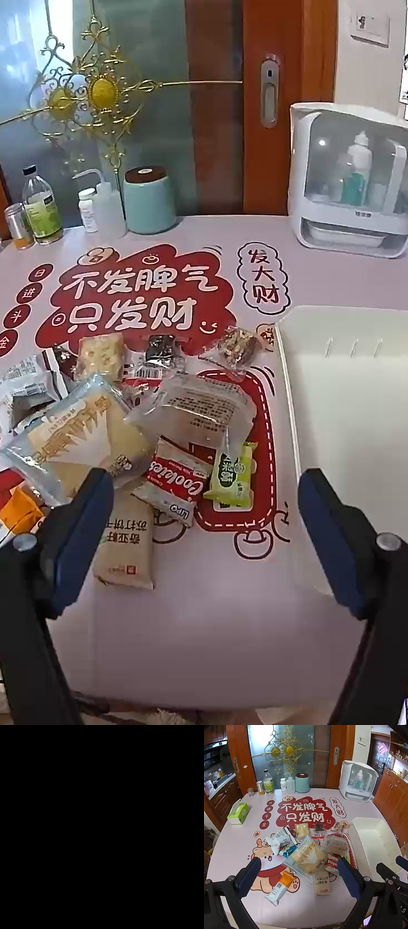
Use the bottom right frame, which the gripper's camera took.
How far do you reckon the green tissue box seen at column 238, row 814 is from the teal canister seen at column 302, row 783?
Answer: Roughly 45.0 cm
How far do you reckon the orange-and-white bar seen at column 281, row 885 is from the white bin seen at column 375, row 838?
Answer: Roughly 51.7 cm
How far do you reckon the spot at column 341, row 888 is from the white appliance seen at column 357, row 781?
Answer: Roughly 64.8 cm
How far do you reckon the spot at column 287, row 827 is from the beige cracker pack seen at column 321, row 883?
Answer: Roughly 27.9 cm
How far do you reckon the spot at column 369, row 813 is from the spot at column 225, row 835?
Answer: Roughly 93.3 cm
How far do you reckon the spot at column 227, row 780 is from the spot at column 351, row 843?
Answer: Roughly 185.4 cm
